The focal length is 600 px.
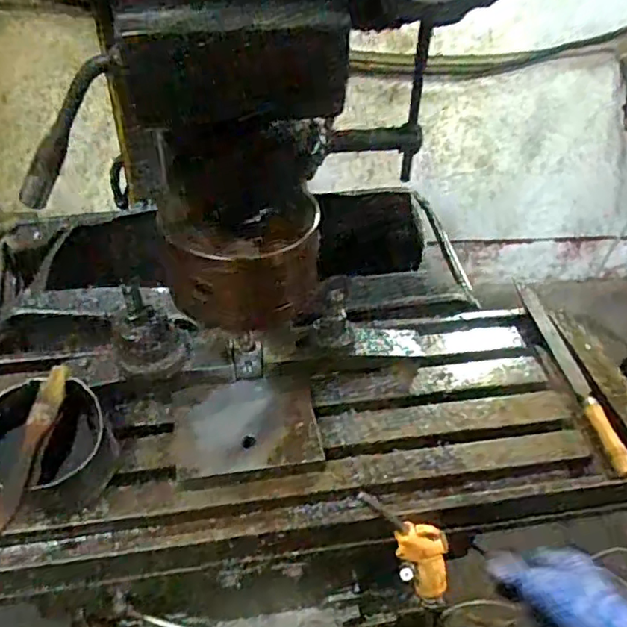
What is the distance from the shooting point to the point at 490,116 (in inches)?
68.86

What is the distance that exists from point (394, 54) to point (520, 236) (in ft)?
2.715

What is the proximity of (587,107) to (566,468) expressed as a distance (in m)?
1.508

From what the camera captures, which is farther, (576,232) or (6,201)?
(576,232)

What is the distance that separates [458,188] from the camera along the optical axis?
1.921 m

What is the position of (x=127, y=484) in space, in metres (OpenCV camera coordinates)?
(-0.165, 0.151, 0.521)

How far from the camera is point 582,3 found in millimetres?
1644

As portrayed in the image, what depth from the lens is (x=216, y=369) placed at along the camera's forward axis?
569 mm

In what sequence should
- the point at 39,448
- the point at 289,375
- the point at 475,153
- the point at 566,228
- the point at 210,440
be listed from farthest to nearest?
the point at 566,228 > the point at 475,153 > the point at 289,375 > the point at 210,440 > the point at 39,448

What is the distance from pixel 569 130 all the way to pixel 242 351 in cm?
159.9

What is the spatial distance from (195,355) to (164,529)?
0.157 meters

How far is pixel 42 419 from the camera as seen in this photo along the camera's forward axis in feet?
1.590

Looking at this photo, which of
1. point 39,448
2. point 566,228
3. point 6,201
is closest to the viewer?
point 39,448

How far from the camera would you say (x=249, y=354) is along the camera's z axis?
0.570 m

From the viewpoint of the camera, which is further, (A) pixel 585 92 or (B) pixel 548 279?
(B) pixel 548 279

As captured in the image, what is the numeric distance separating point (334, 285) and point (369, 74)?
109.3cm

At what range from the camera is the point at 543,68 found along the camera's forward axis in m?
1.663

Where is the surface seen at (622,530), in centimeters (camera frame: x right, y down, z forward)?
(76.4, 53.7, 145.4)

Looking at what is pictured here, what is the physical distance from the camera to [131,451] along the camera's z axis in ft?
1.780

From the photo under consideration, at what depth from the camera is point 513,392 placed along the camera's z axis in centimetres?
60.2

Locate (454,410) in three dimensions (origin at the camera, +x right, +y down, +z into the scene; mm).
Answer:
(142, 99, 597)

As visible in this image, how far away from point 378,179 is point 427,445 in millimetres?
1298

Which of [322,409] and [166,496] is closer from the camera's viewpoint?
[166,496]
